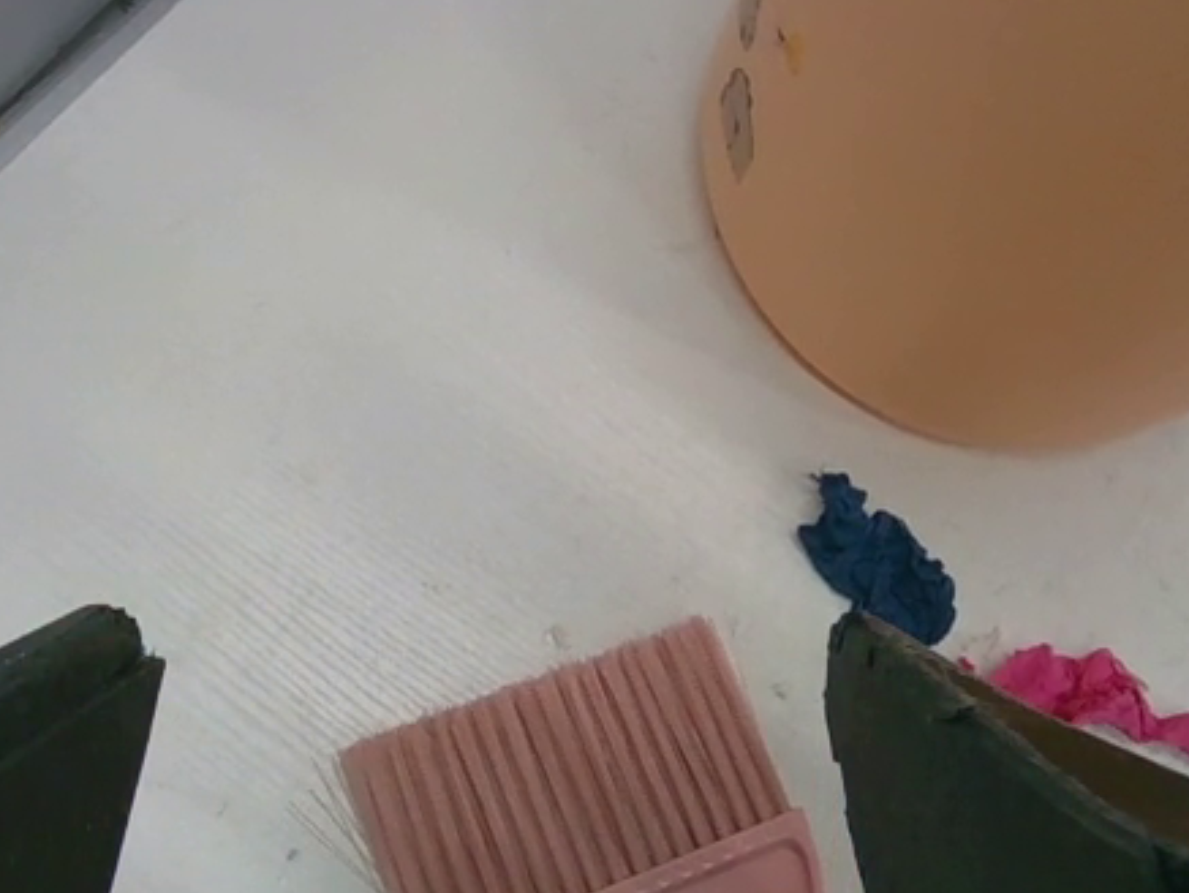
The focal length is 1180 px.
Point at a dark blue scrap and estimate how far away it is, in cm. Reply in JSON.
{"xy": [861, 545], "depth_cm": 37.0}
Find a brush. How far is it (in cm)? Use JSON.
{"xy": [580, 826], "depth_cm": 34.1}
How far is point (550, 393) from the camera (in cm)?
38.1
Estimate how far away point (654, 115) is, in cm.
42.0
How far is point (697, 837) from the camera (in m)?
0.34
